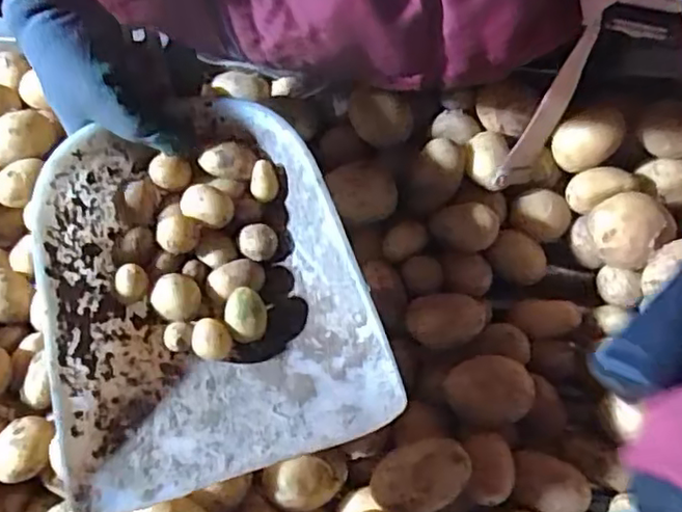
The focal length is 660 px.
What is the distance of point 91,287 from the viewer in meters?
0.417

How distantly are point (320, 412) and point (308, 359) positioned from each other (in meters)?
0.038

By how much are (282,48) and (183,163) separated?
0.399 ft

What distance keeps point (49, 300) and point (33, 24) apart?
0.175 m

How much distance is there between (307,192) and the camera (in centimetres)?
43.4

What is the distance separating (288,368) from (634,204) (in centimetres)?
26.7

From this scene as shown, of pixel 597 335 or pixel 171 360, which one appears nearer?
pixel 171 360

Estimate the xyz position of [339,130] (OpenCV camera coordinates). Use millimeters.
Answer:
(-1, -105, 548)

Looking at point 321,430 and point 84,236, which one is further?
point 84,236

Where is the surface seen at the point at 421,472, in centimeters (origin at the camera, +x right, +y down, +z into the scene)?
(5.1, 13.5, 41.0)

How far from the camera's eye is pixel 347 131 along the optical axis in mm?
547

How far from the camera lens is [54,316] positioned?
0.382m

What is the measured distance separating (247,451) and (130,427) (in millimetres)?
71

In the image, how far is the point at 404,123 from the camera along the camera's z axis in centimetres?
51.5

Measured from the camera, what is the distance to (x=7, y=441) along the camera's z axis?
0.445 metres

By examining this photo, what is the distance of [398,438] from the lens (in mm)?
466

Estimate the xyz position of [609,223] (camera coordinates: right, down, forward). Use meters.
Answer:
(0.191, -0.023, 0.463)

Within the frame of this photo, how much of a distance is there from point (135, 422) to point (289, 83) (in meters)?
0.320

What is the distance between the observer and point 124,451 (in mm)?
366

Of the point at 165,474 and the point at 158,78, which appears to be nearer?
the point at 165,474

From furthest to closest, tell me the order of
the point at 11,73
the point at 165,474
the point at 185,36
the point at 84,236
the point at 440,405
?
the point at 11,73 → the point at 440,405 → the point at 84,236 → the point at 185,36 → the point at 165,474

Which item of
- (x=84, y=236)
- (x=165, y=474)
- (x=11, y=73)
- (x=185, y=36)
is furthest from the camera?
(x=11, y=73)

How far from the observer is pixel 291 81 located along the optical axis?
1.867 ft
